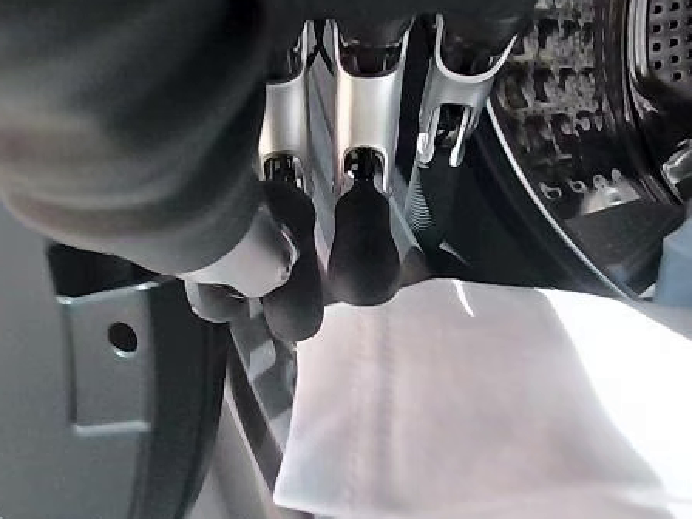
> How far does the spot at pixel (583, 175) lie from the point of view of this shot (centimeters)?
Roughly 54.2 cm
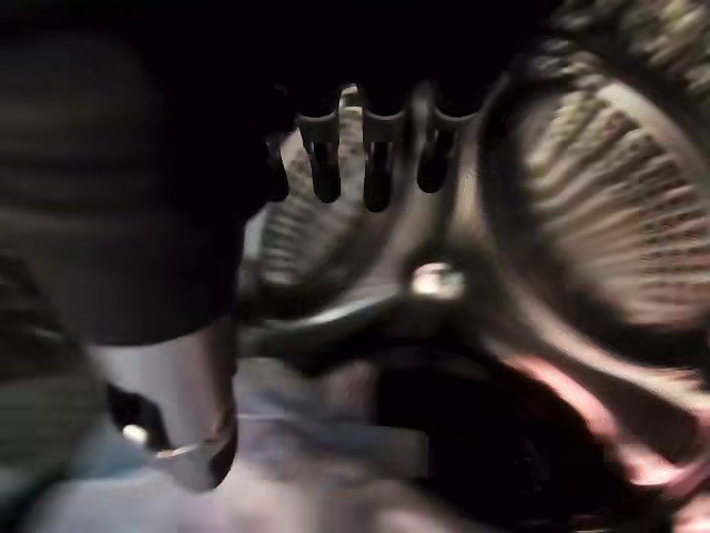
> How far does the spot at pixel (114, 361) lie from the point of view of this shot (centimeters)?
Roughly 6.2 cm
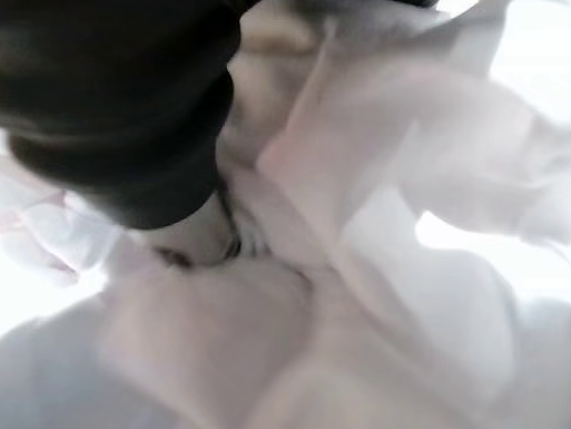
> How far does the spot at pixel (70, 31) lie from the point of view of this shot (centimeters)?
Roughly 7.4 cm
